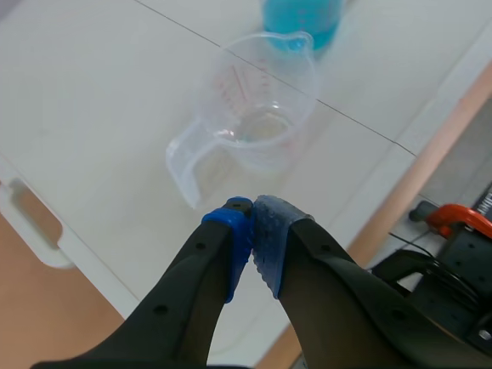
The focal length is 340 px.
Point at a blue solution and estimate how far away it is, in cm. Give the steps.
Position in the image: (302, 15)
Endpoints: (263, 22), (338, 22)
Size in pixels = 338 - 263 = 75 px
Real size ≈ 7.0 cm
Distance = focal length × real size / size in pixels = 340 × 7.0 / 75 = 31.7 cm
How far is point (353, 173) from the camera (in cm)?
29.6
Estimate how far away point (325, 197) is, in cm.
29.5
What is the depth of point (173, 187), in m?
0.33
